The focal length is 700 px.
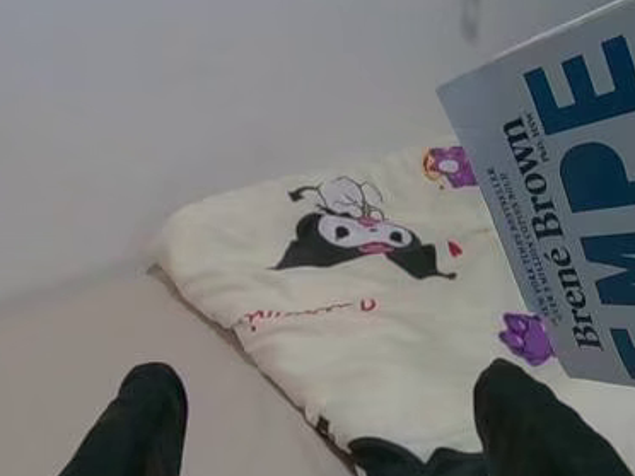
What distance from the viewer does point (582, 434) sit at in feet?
0.274

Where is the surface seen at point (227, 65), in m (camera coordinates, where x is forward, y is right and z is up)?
(0.889, -0.114, 0.216)

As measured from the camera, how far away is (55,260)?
85.9 centimetres

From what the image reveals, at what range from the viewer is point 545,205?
297mm

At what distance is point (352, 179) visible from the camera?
97.3 centimetres

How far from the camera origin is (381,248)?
851 millimetres

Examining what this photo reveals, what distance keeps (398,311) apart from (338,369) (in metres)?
0.111

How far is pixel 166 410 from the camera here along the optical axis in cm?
9.1

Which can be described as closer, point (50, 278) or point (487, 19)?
point (50, 278)

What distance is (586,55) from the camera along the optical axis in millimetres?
229

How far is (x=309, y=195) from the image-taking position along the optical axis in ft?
3.032

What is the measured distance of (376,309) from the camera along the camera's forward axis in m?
0.720

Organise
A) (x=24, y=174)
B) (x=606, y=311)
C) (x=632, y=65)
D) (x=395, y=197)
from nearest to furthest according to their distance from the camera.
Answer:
(x=632, y=65), (x=606, y=311), (x=24, y=174), (x=395, y=197)

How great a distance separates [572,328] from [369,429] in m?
0.301

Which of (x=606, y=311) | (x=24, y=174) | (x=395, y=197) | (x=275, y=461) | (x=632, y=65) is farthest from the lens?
(x=395, y=197)

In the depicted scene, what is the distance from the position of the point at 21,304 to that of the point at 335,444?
467 mm

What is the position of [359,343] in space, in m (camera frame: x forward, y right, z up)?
(0.673, 0.040, -0.102)

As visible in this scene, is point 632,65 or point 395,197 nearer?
point 632,65

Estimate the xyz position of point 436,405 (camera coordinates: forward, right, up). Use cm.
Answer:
(59.6, 10.1, -14.3)

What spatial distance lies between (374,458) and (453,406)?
84mm

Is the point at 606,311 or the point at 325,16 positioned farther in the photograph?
the point at 325,16

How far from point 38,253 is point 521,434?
84.2 cm

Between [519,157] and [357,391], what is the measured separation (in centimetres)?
37.0
